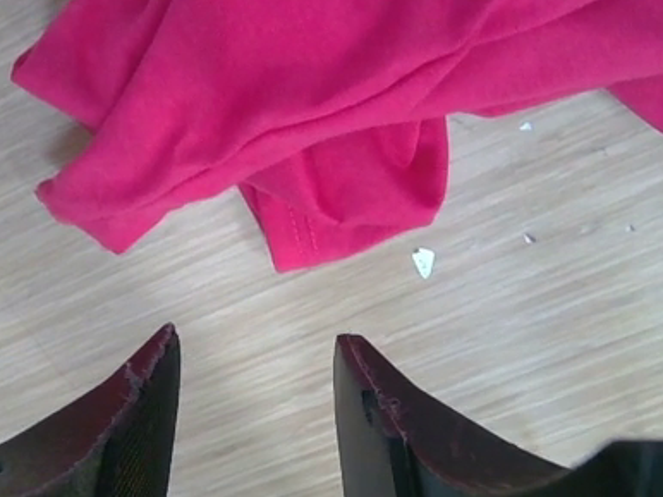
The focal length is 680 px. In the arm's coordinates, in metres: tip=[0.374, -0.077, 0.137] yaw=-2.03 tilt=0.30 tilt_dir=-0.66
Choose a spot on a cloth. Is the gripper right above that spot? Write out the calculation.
Cloth: at (280, 42)
Going straight down, the gripper lands at: (247, 175)
Error right in the picture ≈ 0.010 m
Error up in the picture ≈ 0.041 m
Picture right, in the arm's axes = (cos(yaw), sin(yaw)) = (cos(-2.03), sin(-2.03)) = (-0.443, -0.896)
Picture up, in the arm's axes = (-sin(yaw), cos(yaw)) = (0.896, -0.443)
Move = error right · picture right + error up · picture up = 0.010 · (-0.443, -0.896) + 0.041 · (0.896, -0.443) = (0.032, -0.027) m
New position = tip + move = (0.374, -0.077) + (0.032, -0.027) = (0.406, -0.104) m
Distance to move = √(0.032² + (-0.027)²) = 0.042 m
Lined up (within 0.02 m)? 0.042 ≥ 0.02, so no
